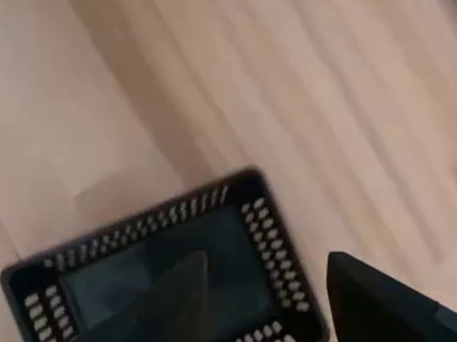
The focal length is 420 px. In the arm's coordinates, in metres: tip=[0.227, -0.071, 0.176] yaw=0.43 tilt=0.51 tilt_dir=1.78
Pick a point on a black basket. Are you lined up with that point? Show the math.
Black basket: at (267, 340)
Spot straight below the gripper: (214, 258)
Gap right in the picture ≈ 0.034 m
Gap up in the picture ≈ -0.053 m
Picture right, in the arm's axes = (cos(yaw), sin(yaw)) = (cos(0.43), sin(0.43)) = (0.909, 0.417)
Picture up, in the arm's axes = (-sin(yaw), cos(yaw)) = (-0.417, 0.909)
Move = gap right × picture right + gap up × picture up = 0.034 × (0.909, 0.417) + (-0.053) × (-0.417, 0.909) = (0.053, -0.034) m
Goal = tip + move = (0.227, -0.071) + (0.053, -0.034) = (0.280, -0.105) m
Distance to move = √(0.053² + (-0.034)²) = 0.063 m
Lined up (within 0.02 m)? 0.063 ≥ 0.02, so no
